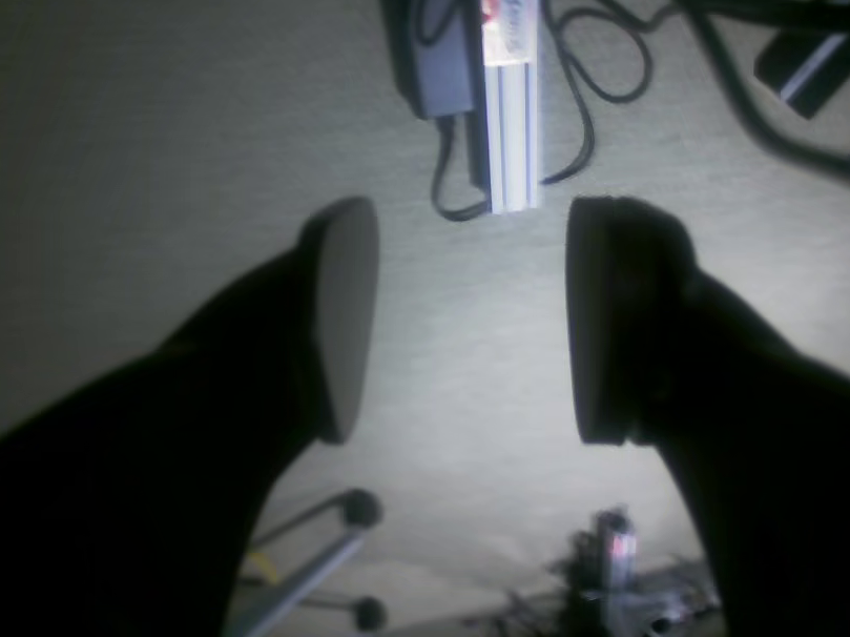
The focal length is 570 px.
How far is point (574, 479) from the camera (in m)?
1.139
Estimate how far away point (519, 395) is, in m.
0.972
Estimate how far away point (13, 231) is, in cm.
64.7
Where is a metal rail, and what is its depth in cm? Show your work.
Location: (506, 90)
Edge pixels: (483, 79), (536, 79)
Size in pixels = 536 − 483 = 53 px
Actual size ≈ 5.8 cm
Distance = focal length × actual size / size in pixels = 570 × 5.8 / 53 = 62.4 cm
